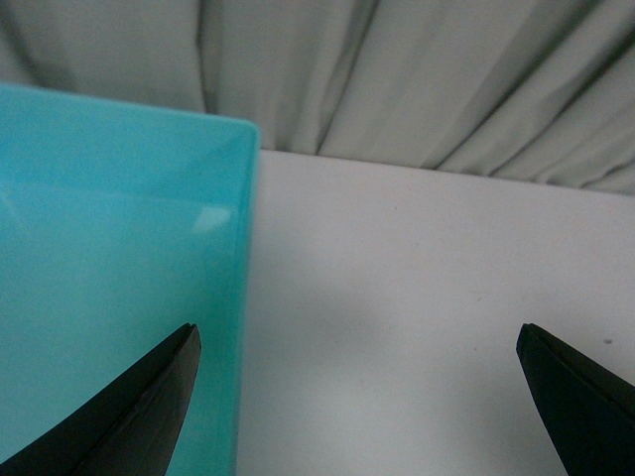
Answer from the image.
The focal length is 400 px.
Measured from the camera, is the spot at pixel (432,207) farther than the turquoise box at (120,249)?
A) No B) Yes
B

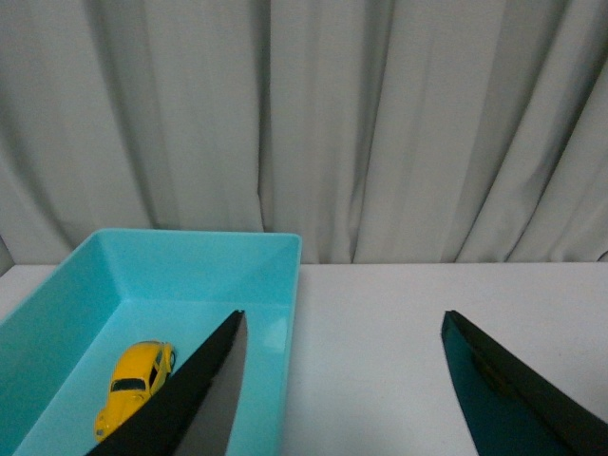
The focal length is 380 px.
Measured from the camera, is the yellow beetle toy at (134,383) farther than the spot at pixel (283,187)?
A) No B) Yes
A

